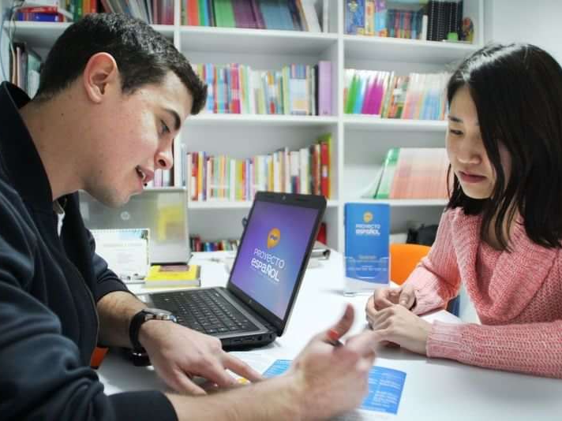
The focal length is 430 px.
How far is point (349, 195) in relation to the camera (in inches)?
114

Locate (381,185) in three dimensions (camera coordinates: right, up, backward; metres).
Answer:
(0.63, 0.16, -2.70)

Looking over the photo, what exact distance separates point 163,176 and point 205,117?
1.32 ft

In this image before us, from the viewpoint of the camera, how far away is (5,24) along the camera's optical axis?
2298 mm

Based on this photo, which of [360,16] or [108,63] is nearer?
[108,63]

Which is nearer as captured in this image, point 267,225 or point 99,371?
point 99,371

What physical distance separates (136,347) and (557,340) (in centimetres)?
76

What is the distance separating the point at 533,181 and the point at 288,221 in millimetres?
560

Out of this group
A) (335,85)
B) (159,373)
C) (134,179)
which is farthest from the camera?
(335,85)

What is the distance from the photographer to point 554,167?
0.91 metres

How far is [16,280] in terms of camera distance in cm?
50

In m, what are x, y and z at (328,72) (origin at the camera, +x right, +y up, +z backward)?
(0.28, 0.82, -2.57)

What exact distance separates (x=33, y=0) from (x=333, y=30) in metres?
1.60

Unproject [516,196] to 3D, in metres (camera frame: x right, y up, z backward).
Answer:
(0.53, 0.03, -0.96)

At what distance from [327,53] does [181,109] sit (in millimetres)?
2028

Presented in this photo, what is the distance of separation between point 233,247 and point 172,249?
0.74m

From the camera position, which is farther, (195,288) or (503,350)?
(195,288)

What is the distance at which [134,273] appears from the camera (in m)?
1.62

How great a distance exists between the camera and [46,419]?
434 mm

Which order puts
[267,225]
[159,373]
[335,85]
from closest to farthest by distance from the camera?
[159,373] → [267,225] → [335,85]

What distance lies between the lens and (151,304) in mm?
1141

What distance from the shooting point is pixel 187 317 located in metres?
1.02

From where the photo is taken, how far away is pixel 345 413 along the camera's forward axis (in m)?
0.61
